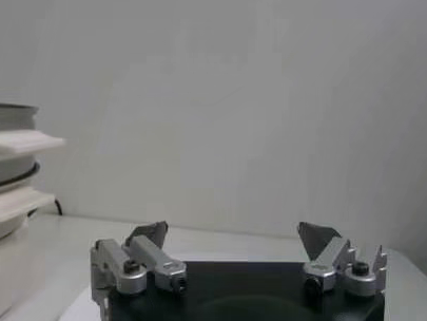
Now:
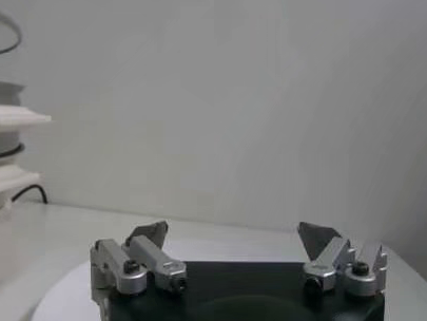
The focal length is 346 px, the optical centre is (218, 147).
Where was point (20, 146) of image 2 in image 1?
[35, 165]
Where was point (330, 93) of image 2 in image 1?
[338, 101]
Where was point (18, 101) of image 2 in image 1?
[32, 124]
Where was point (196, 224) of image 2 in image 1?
[208, 233]
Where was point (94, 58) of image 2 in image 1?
[104, 72]
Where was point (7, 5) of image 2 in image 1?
[19, 24]
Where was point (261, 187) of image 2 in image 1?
[272, 195]
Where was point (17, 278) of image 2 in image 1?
[35, 294]
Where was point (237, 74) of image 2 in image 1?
[245, 84]
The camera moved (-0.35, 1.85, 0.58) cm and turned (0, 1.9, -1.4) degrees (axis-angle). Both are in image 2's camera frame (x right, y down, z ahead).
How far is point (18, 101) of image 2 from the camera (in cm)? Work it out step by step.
In image 1: (32, 124)
Lens distortion: small
Corrected for the turn = (32, 124) rotated by (0, -1.9, 1.4) degrees = (18, 119)
Parallax in y = 119 − 101 = 18 px
Pixels from centre = 119 − 147 = -28 px
Depth = (focal length × move down − pixels from centre × move ahead) / parallax = (346 × 1.85 − (-28) × 0.58) / 18 = (640.1 − (-16.24)) / 18 = 656.34 / 18 = 36.5 cm
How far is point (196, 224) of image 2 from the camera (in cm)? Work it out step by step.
In image 1: (208, 233)
Lens distortion: small
Corrected for the turn = (208, 233) rotated by (0, -1.9, 1.4) degrees = (194, 233)
Parallax in y = 233 − 224 = 9 px, too small to triangulate
Estimated depth ≈ 62.8 cm
